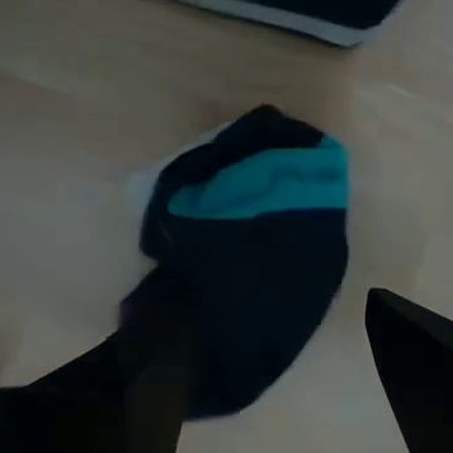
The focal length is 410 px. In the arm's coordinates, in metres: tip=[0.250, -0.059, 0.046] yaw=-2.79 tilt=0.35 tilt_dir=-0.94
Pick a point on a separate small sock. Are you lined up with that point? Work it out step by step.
Separate small sock: pixel (246, 241)
Going straight down, the gripper lands at: (283, 284)
Gap right in the picture: about -0.013 m
Gap up in the picture: about 0.014 m
Picture right, in the arm's axes = (cos(yaw), sin(yaw)) = (cos(-2.79), sin(-2.79)) = (-0.939, -0.344)
Picture up, in the arm's axes = (-sin(yaw), cos(yaw)) = (0.344, -0.939)
Move = gap right * picture right + gap up * picture up = -0.013 * (-0.939, -0.344) + 0.014 * (0.344, -0.939) = (0.017, -0.009) m
Goal = tip + move = (0.250, -0.059) + (0.017, -0.009) = (0.267, -0.068) m
Distance to move = sqrt(0.017^2 + (-0.009)^2) = 0.019 m
Lined up (within 0.02 m)? 0.019 < 0.02, so yes
